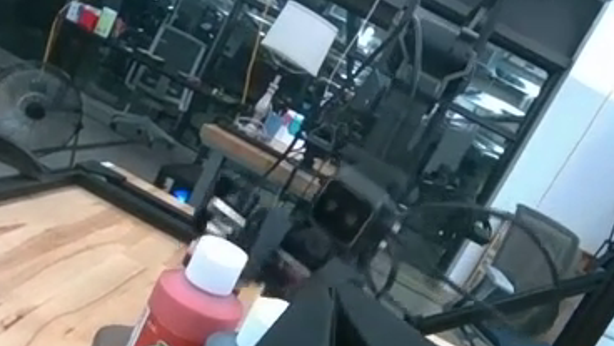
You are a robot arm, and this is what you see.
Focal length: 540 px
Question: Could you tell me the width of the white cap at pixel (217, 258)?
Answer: 3 cm

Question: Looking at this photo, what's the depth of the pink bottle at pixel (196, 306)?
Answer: 26 cm

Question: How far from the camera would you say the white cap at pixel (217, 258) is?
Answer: 27 cm

